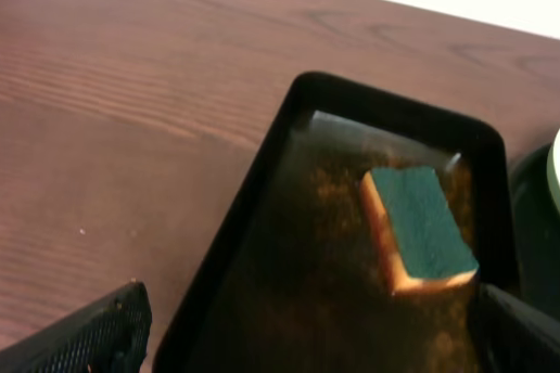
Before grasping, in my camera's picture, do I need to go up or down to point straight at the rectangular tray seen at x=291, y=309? down
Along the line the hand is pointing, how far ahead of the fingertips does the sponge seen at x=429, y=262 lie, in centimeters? 11 cm
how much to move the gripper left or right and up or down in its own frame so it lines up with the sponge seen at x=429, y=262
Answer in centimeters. 8 cm to the right / 8 cm down
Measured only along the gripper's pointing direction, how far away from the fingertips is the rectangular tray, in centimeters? 9 cm
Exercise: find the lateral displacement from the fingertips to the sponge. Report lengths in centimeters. 8 cm to the right
